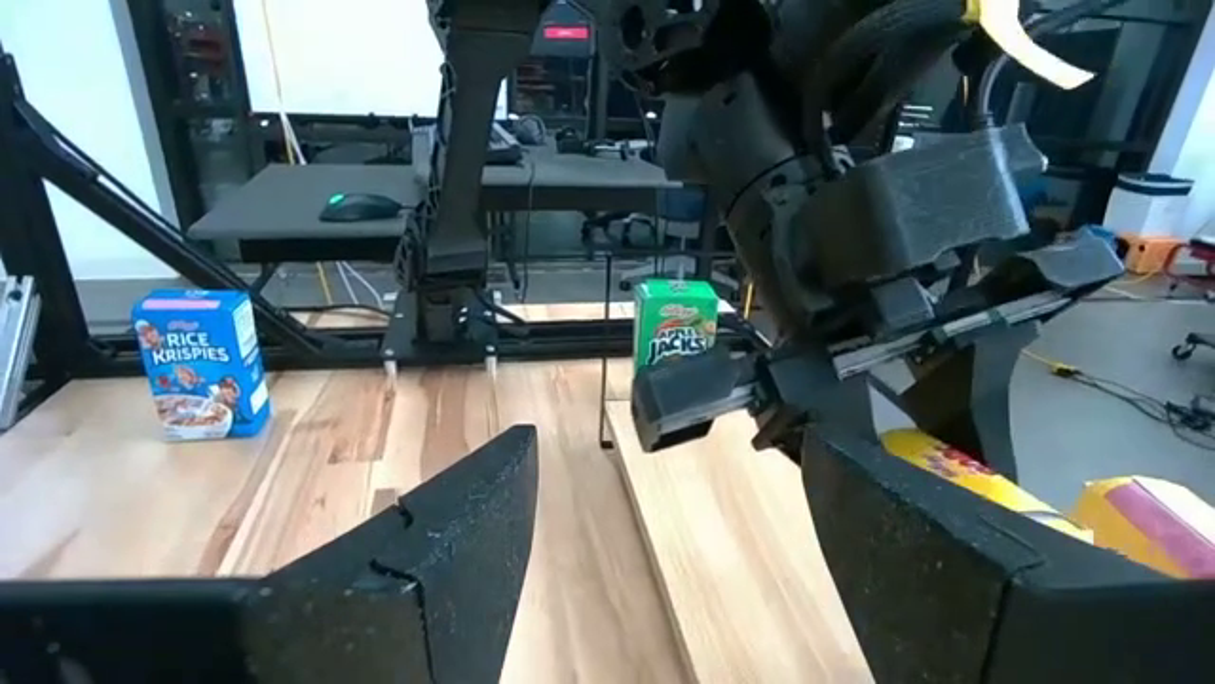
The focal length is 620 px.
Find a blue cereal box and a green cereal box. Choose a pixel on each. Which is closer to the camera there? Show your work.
Blue cereal box: pixel (196, 333), depth ≈ 49.5 cm
Green cereal box: pixel (676, 303), depth ≈ 59.0 cm
Compare the depths: 49.5 < 59.0
Answer: blue cereal box
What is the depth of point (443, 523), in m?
0.068
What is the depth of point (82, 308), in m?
0.599
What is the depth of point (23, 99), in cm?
52.2
